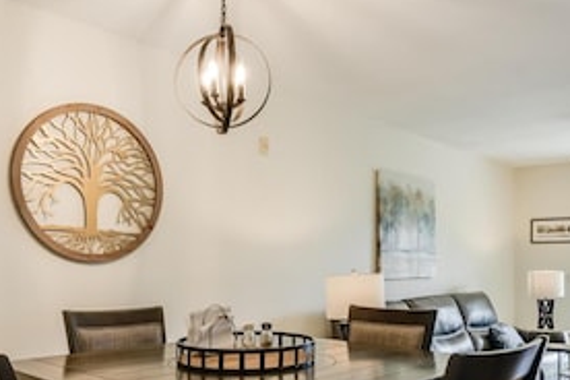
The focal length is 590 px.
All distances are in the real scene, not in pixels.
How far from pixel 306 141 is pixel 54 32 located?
183 centimetres

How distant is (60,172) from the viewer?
2.93 m

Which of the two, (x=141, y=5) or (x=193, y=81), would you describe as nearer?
(x=141, y=5)

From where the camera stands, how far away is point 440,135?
5406 millimetres

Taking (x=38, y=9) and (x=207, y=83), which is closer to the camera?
(x=207, y=83)

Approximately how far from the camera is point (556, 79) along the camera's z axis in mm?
3788

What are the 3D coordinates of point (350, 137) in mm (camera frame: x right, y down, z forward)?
(522, -392, 4699)

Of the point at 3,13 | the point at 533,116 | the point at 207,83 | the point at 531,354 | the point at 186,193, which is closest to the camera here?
the point at 531,354

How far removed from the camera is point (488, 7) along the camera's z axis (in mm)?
2823

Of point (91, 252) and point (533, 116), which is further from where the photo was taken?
point (533, 116)

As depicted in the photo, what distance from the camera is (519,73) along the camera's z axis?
146 inches

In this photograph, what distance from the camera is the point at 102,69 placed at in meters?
3.18

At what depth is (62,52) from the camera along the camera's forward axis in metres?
3.05

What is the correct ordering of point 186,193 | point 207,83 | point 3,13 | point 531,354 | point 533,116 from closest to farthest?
point 531,354
point 207,83
point 3,13
point 186,193
point 533,116

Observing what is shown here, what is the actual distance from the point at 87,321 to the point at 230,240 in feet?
4.14

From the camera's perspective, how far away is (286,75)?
12.6ft

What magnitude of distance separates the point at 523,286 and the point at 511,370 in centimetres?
598

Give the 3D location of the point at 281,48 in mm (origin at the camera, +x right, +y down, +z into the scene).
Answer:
(-6, -760, 3384)

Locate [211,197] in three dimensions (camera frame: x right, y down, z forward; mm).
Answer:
(-429, 59, 3582)

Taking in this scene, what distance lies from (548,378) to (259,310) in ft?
8.83

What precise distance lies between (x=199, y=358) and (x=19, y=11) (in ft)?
6.53

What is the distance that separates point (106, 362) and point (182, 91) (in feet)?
6.25

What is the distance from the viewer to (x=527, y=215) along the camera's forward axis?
6.83 meters
